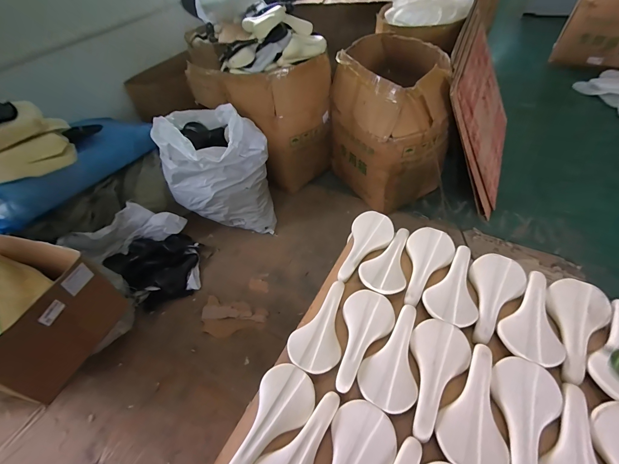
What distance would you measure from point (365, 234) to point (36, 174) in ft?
6.414

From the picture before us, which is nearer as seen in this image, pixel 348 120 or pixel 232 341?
pixel 232 341

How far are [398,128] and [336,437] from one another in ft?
4.243

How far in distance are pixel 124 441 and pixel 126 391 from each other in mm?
193

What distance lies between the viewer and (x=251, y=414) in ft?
2.165

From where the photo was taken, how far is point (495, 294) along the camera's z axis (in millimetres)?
772

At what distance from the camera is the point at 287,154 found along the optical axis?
1.829m

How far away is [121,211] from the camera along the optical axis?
1.693 metres

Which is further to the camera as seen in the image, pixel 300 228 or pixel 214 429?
pixel 300 228

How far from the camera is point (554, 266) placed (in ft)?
4.847

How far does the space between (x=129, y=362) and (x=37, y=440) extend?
1.529ft

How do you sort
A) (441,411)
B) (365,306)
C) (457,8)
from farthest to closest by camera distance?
(457,8) > (365,306) > (441,411)

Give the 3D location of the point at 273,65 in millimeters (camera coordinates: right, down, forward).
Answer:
(-189, -865, 1467)

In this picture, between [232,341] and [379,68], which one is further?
[379,68]

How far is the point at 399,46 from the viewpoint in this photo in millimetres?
1737

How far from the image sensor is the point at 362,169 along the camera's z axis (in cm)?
174.8

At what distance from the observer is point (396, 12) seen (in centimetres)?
186.1

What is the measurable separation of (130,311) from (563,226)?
7.976ft

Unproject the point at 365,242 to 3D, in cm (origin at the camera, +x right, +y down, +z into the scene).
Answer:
(18.4, 3.5, 92.0)

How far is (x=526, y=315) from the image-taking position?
73.2 cm

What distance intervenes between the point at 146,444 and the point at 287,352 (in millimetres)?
959

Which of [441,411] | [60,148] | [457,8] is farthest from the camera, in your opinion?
[457,8]

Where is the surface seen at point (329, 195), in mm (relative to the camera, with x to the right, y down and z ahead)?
(137, -250, 1959)
